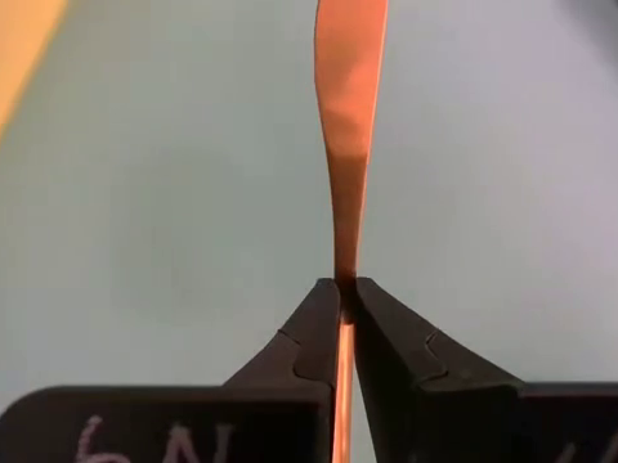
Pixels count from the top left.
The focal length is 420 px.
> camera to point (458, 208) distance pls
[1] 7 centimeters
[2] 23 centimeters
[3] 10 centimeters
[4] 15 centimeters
[4] 15 centimeters
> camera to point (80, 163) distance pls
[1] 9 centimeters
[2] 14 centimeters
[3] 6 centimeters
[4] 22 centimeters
[2] 14 centimeters
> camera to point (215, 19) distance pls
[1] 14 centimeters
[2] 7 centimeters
[1] 14 centimeters
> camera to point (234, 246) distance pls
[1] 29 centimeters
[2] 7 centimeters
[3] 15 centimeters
[3] 15 centimeters
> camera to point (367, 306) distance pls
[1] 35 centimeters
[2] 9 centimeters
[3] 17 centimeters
[2] 9 centimeters
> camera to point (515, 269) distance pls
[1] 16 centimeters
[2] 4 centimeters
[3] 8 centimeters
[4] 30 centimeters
[1] 16 centimeters
